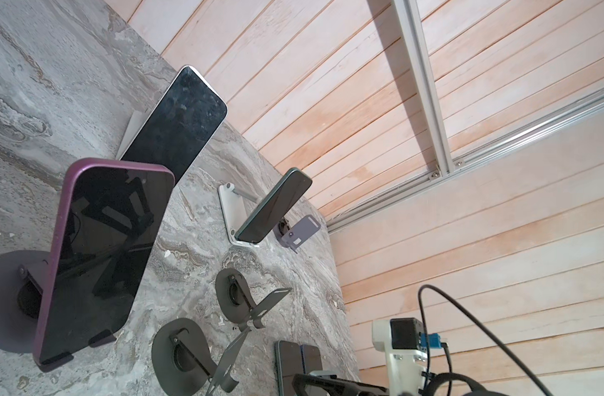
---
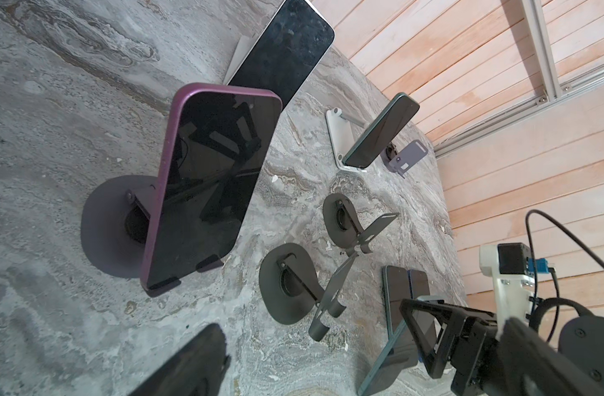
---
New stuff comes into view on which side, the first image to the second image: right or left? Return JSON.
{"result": "left"}
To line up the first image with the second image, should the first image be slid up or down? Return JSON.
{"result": "up"}
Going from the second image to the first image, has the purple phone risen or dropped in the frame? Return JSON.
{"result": "dropped"}
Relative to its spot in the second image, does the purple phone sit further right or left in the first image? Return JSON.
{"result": "left"}
